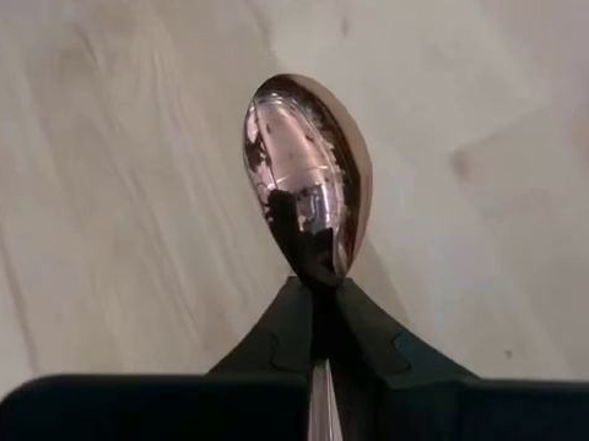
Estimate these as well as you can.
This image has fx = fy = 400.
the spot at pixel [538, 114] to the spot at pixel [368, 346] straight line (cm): 15.7
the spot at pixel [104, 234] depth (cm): 21.2
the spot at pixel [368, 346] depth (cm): 6.8
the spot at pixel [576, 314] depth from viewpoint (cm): 16.1
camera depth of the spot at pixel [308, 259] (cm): 9.3
